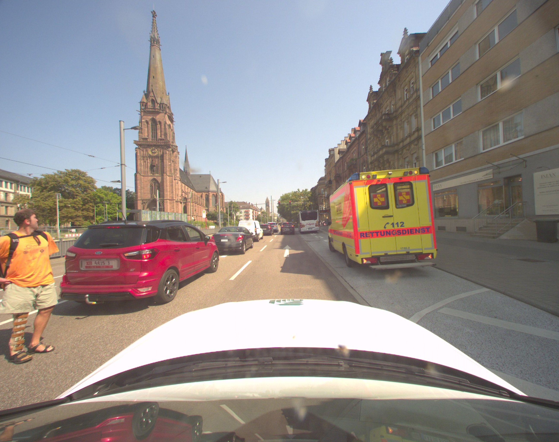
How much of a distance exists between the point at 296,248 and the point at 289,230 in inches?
556

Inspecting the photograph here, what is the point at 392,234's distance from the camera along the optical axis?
562 cm

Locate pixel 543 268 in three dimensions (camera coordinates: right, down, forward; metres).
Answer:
(6.62, 1.21, 5.32)

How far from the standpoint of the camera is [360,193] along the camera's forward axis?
360 inches

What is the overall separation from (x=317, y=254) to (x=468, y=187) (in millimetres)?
13642

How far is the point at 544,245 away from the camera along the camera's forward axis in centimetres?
901

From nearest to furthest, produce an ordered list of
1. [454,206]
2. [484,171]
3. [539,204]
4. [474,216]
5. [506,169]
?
[539,204], [506,169], [484,171], [474,216], [454,206]

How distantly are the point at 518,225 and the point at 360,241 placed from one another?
39.5ft

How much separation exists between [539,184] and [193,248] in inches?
658

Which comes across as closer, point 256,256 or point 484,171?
point 256,256

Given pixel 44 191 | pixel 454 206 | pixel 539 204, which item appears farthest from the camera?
pixel 44 191

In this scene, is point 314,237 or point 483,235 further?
point 314,237

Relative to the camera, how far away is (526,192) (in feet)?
37.8

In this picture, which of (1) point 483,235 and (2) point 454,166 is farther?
(2) point 454,166

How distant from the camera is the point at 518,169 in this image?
11.9m

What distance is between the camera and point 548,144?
34.3 ft

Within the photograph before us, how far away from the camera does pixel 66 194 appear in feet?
190

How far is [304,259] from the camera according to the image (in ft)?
27.7

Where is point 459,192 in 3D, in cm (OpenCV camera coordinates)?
(1342, -207, 1596)

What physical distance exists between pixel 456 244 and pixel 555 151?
6481mm

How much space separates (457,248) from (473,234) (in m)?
5.59

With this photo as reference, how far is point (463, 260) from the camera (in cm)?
652

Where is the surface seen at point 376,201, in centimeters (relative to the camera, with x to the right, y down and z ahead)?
(247, -49, 556)
